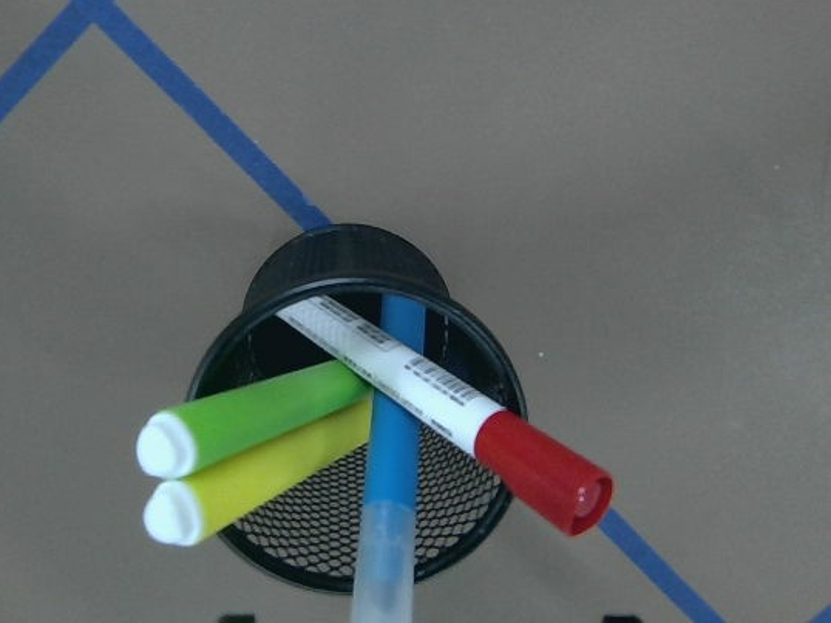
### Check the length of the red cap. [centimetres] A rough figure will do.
Approx. 3 centimetres

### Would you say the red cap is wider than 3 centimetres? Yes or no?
No

